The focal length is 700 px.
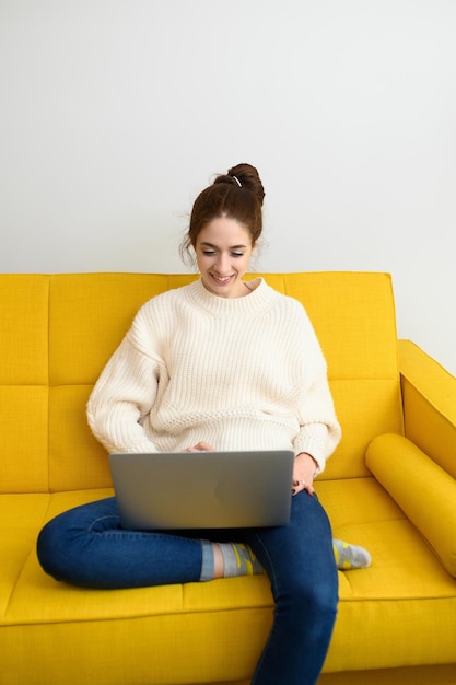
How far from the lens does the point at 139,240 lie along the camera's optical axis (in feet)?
7.38

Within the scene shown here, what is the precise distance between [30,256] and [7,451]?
0.69m

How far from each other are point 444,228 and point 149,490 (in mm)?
1484

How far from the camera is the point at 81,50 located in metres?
2.11

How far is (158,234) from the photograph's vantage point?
225 centimetres

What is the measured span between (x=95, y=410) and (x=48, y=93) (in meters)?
1.02

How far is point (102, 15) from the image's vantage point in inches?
82.7

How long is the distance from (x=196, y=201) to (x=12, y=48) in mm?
836

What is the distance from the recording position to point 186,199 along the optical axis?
2225mm

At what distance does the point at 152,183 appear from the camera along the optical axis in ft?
7.25

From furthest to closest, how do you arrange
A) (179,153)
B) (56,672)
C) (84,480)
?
(179,153) → (84,480) → (56,672)

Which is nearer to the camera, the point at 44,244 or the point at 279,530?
the point at 279,530

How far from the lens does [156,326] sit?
1.81 metres

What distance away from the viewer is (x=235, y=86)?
7.16ft

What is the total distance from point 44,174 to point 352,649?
1595 mm

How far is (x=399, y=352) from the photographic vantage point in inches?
85.7

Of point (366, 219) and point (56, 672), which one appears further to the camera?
point (366, 219)

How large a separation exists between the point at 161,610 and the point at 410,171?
1.61 metres

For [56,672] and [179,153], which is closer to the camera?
[56,672]

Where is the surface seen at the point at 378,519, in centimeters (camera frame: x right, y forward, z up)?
(36, 168, -42)

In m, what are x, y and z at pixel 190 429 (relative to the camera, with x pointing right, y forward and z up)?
(-0.09, 1.72, -0.21)

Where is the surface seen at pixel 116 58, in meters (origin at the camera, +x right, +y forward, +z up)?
(-0.34, 2.13, 0.86)

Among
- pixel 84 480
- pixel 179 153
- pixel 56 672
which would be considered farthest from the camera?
pixel 179 153
